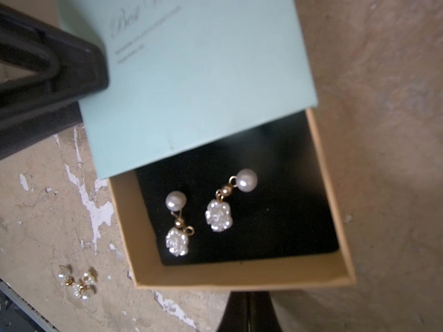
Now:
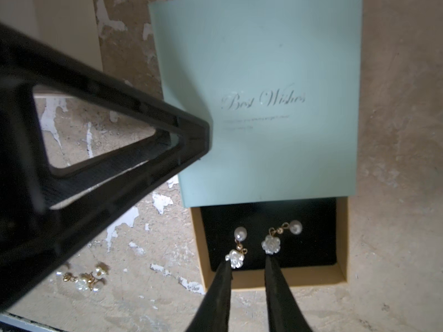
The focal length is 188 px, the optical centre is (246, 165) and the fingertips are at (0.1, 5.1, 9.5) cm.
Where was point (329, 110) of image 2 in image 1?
out of view
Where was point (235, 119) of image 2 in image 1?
[126, 43]
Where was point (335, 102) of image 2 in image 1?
out of view
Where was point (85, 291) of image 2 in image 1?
[83, 299]
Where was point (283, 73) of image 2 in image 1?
out of view
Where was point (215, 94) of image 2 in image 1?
[105, 21]
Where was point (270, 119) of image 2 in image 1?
[160, 23]
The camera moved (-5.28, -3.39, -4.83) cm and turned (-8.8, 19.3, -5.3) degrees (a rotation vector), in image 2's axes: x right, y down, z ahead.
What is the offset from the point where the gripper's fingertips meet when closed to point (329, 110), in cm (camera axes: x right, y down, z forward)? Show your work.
Match in image 1: out of view, so can't triangulate
Depth by eye: about 8.8 cm
Right of the camera: about 3.9 cm
Down from the camera: about -2.4 cm
Offset = (right, down, depth) - fingertips = (3.9, -2.4, 8.8) - (0.1, 5.1, 9.5) = (3.8, -7.5, -0.7) cm
Is that point where the fingertips would close? no
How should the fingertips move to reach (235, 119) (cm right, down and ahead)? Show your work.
Match in image 1: (126, 43)
Lens distortion: small
Corrected for the turn = (126, 43) rotated by (8.8, -19.3, 5.3) degrees = (-6, -87)
Shift in x = -6 - 235 = -241 px
Pixels from centre = -6 - 246 = -252 px
Depth = (focal length * move right - pixels from centre * move ahead) / shift = (188 * (-5.28) - (-252) * (-4.83)) / (-241) = (-992.64 - 1217.16) / (-241) = -2209.8 / (-241) = 9.2 cm
Right of the camera = (x - centre x) * depth / focal length = (235 - 246) * 9.2 / 188 = -0.5 cm
Down from the camera = (y - centre y) * depth / focal length = (119 - 165) * 9.2 / 188 = -2.3 cm
Offset = (right, down, depth) - fingertips = (-0.5, -2.3, 9.2) - (0.1, 5.1, 9.5) = (-0.6, -7.4, -0.3) cm
Is that point where the fingertips would close? no
